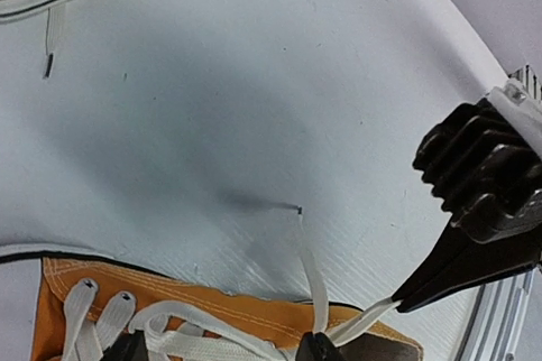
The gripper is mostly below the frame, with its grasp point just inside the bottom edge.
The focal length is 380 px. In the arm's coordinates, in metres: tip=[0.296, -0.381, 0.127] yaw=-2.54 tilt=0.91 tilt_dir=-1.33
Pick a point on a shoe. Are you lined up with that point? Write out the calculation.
Shoe: at (36, 312)
Going straight down, the gripper lands at: (164, 330)
Gap right in the picture ≈ -0.055 m
Gap up in the picture ≈ 0.004 m
Picture right, in the arm's axes = (cos(yaw), sin(yaw)) = (cos(-2.54), sin(-2.54)) = (-0.824, -0.566)
Picture up, in the arm's axes = (-sin(yaw), cos(yaw)) = (0.566, -0.824)
Move = gap right × picture right + gap up × picture up = -0.055 × (-0.824, -0.566) + 0.004 × (0.566, -0.824) = (0.048, 0.028) m
New position = tip + move = (0.296, -0.381) + (0.048, 0.028) = (0.344, -0.353) m
Distance to move = √(0.048² + 0.028²) = 0.056 m
Lined up (within 0.02 m)? 0.056 ≥ 0.02, so no
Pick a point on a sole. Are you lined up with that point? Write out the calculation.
Sole: at (16, 7)
Going straight down, the gripper lands at: (164, 330)
Gap right in the picture ≈ -0.103 m
Gap up in the picture ≈ 0.177 m
Picture right, in the arm's axes = (cos(yaw), sin(yaw)) = (cos(-2.54), sin(-2.54)) = (-0.824, -0.566)
Picture up, in the arm's axes = (-sin(yaw), cos(yaw)) = (0.566, -0.824)
Move = gap right × picture right + gap up × picture up = -0.103 × (-0.824, -0.566) + 0.177 × (0.566, -0.824) = (0.185, -0.088) m
New position = tip + move = (0.296, -0.381) + (0.185, -0.088) = (0.481, -0.469) m
Distance to move = √(0.185² + (-0.088)²) = 0.205 m
Lined up (within 0.02 m)? 0.205 ≥ 0.02, so no
